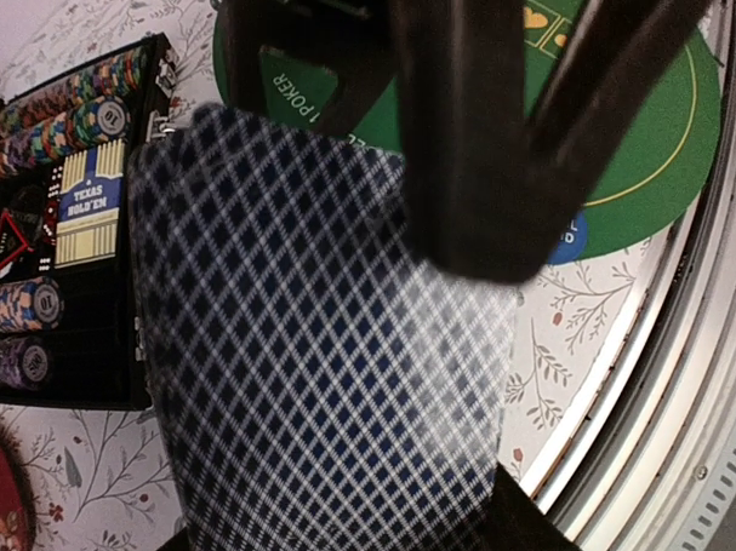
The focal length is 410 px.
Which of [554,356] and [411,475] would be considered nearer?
[411,475]

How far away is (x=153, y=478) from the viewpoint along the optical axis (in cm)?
23.5

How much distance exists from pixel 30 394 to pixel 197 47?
0.316 metres

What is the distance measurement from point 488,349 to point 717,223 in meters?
0.309

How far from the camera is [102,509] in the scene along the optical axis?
0.231 m

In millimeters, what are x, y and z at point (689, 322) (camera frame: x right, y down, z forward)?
(224, 35, 228)

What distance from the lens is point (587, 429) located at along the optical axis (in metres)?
0.234

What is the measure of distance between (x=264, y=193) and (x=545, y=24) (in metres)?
0.348

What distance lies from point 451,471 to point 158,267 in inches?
2.26

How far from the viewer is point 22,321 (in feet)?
0.738

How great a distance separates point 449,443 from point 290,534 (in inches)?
1.20

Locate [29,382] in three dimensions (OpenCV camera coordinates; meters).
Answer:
(-0.243, 0.078, 0.222)

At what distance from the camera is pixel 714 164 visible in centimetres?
25.7

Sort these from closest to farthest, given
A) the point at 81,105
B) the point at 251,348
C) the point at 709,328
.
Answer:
the point at 251,348, the point at 709,328, the point at 81,105

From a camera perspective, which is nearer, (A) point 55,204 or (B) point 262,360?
(B) point 262,360

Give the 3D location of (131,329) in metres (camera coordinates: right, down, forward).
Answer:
(-0.144, 0.034, 0.223)

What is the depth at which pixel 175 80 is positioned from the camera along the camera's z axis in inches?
11.68

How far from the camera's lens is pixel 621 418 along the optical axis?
22.7cm

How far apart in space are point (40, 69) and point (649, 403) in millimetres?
662

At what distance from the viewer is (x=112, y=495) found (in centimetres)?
23.3

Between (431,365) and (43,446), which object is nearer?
(431,365)

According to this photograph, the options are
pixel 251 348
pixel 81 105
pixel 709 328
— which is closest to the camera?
pixel 251 348

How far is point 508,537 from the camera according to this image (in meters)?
0.063
